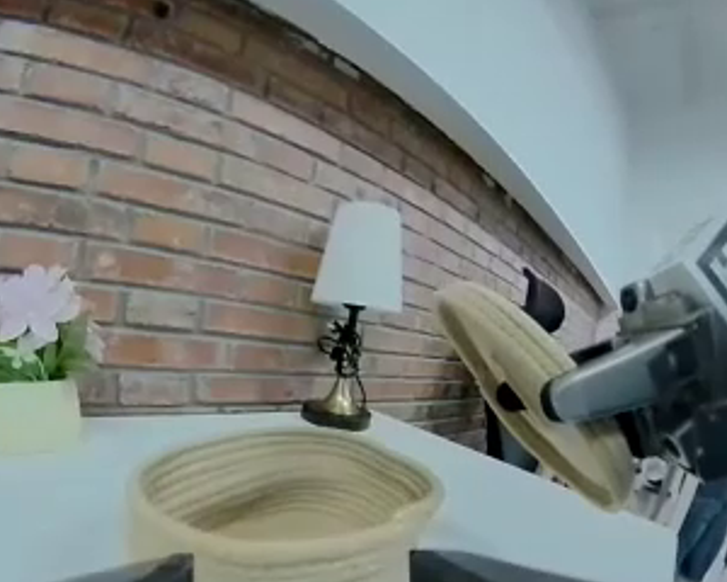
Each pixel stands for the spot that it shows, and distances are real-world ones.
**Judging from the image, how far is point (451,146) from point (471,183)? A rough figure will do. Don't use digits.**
thirteen centimetres

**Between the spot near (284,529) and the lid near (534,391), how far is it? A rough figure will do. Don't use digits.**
twenty-one centimetres

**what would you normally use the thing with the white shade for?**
it's a lamp, so it's used to light up the space around it.

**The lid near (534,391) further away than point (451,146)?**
no

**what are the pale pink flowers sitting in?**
a cream-colored pot

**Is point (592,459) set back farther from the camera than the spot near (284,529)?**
no

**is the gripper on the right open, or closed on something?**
it looks closed on the round woven lid.

